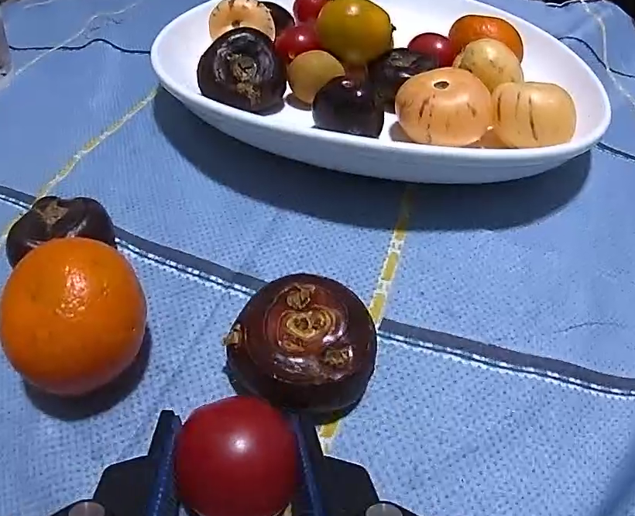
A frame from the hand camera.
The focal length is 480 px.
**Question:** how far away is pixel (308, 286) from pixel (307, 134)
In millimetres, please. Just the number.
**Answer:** 58

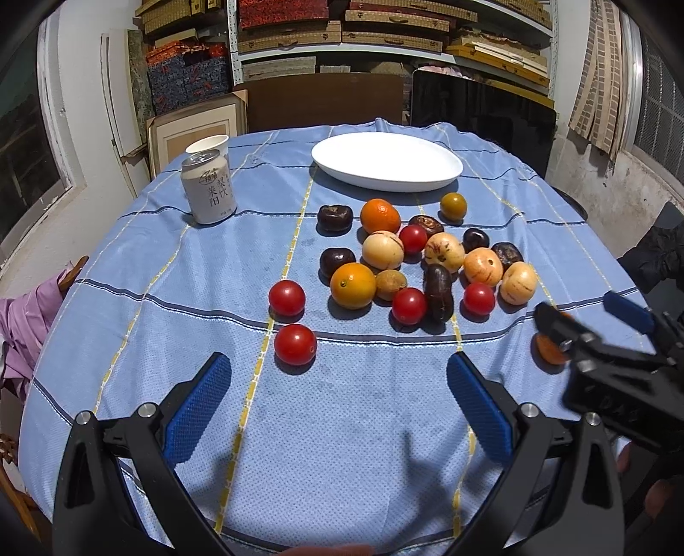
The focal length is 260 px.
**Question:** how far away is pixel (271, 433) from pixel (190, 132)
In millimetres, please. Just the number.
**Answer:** 1540

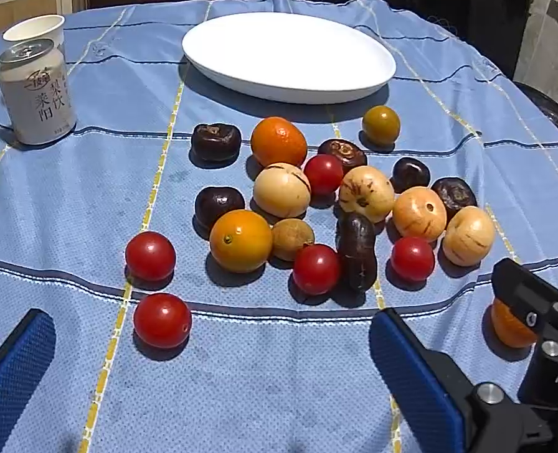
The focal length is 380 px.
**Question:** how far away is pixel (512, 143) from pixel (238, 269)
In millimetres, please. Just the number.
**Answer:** 372

